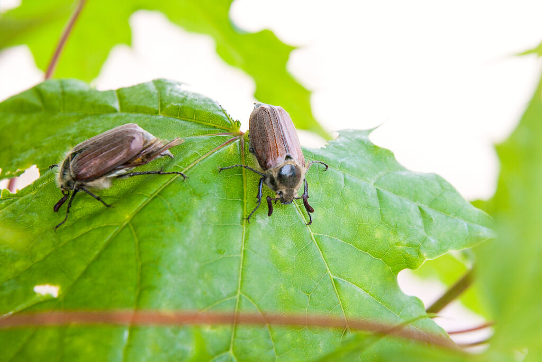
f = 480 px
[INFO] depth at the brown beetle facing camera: 9.5 cm.
